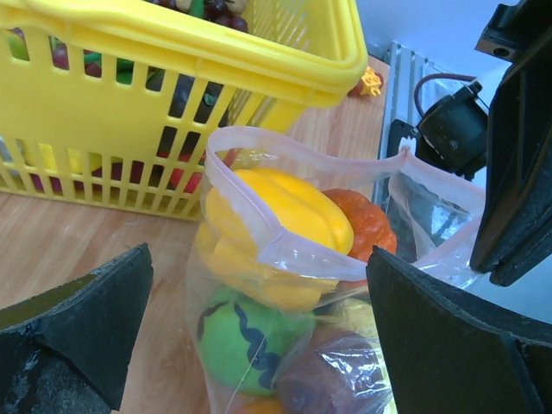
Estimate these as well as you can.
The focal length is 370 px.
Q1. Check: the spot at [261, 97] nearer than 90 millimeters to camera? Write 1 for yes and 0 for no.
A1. 0

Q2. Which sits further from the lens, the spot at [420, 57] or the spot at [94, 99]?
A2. spot at [420, 57]

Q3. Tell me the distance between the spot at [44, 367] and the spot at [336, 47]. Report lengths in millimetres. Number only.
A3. 191

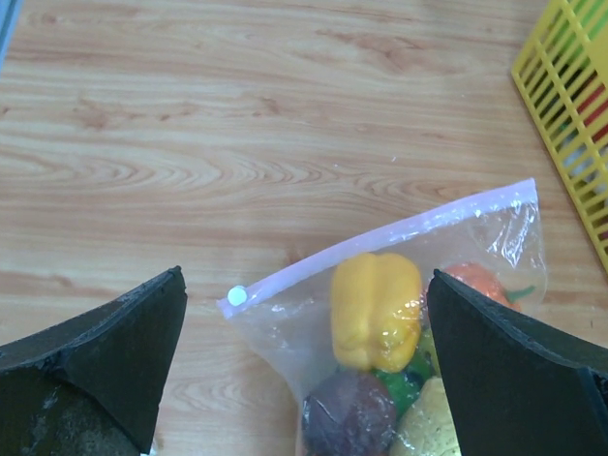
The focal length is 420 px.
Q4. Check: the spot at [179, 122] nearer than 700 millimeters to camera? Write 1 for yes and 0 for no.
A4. 1

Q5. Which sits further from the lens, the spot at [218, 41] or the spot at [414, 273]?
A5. spot at [218, 41]

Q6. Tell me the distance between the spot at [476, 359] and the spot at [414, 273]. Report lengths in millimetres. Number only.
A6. 198

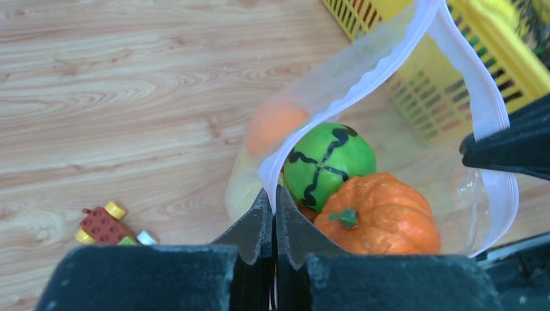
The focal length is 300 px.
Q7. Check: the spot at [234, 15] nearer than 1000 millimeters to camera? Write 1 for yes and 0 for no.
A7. 1

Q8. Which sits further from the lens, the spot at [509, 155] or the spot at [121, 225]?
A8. spot at [121, 225]

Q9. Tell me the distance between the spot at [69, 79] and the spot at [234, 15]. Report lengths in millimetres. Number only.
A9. 304

